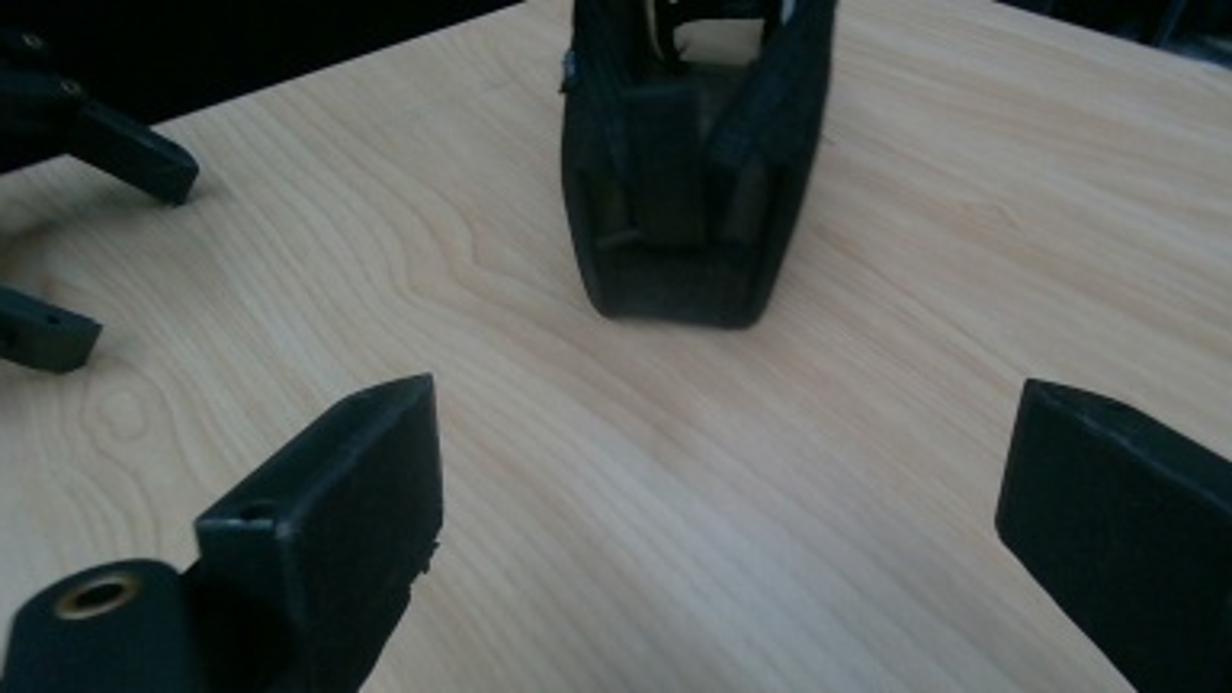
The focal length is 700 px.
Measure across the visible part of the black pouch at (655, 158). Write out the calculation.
True size ≈ 7.0 cm
Edge pixels: (562, 154), (808, 165)
Apparent size = √((808 - 562)² + (165 - 154)²) = 246 px
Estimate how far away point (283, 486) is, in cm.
6.5
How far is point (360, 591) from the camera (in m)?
0.072
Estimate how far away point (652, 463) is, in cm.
19.5
